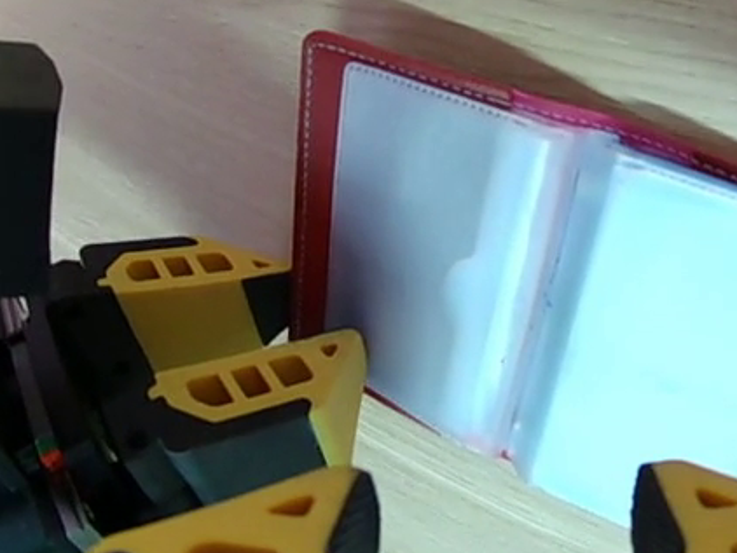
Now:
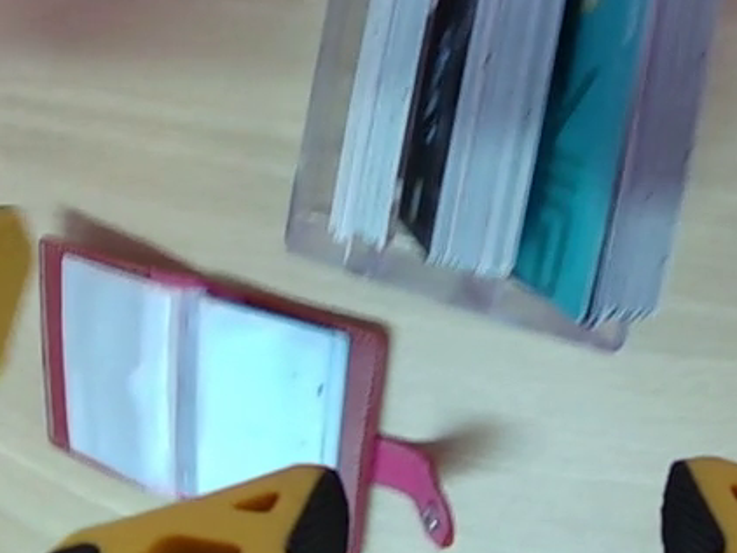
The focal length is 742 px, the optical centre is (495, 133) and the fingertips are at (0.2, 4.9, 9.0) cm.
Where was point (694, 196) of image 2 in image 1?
out of view
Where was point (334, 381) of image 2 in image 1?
out of view
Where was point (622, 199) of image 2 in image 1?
out of view
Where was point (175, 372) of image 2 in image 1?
[538, 269]
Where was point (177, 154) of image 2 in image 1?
out of view
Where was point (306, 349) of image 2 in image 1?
out of view
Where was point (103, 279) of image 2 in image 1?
[422, 109]
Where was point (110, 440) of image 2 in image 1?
[398, 360]
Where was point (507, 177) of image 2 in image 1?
out of view
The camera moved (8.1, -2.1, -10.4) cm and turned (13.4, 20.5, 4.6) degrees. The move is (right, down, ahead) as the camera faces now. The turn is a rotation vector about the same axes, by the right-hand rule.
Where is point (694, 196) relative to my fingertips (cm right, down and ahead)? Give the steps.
In image 1: out of view, so can't triangulate
Depth by eye ≈ 23.1 cm
Right of the camera ≈ 6.4 cm
Down from the camera ≈ 2.0 cm
From the fingertips = (right, down, depth) - fingertips = (6.4, 2.0, 23.1) - (0.2, 4.9, 9.0) = (6.2, -2.9, 14.1) cm
Between the fingers? no
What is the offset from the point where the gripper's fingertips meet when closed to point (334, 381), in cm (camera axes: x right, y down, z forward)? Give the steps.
In image 1: out of view, so can't triangulate
Depth by eye ≈ 24.5 cm
Right of the camera ≈ -5.7 cm
Down from the camera ≈ 8.7 cm
From the fingertips = (right, down, depth) - fingertips = (-5.7, 8.7, 24.5) - (0.2, 4.9, 9.0) = (-5.9, 3.8, 15.5) cm
Between the fingers? no
